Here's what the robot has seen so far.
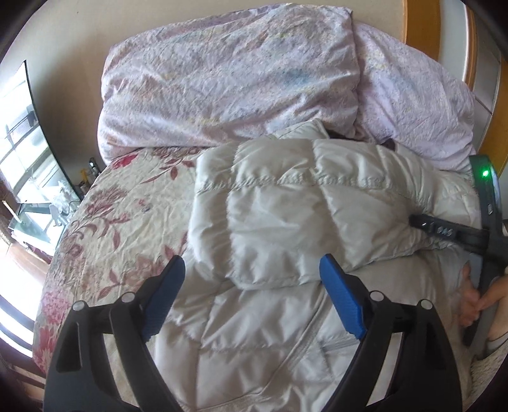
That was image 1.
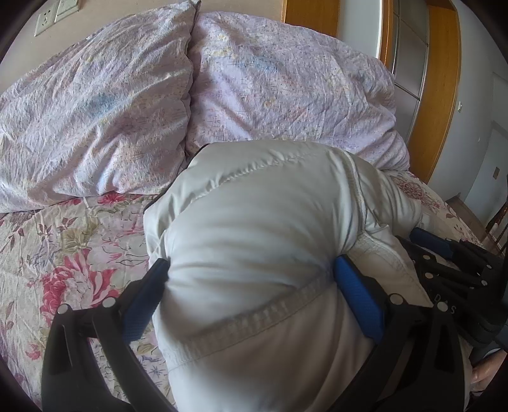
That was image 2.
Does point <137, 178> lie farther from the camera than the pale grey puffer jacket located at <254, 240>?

Yep.

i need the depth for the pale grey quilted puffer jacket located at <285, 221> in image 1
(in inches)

6.8 inches.

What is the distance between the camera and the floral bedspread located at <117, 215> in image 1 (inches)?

10.3 inches.

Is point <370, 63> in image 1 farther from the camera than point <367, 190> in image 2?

Yep.

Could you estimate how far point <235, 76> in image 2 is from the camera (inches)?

10.0 inches.

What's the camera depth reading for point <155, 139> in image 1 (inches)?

14.2 inches.

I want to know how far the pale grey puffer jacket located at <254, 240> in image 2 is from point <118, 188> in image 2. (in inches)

10.0 inches.

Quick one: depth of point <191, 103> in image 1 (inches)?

13.2 inches.

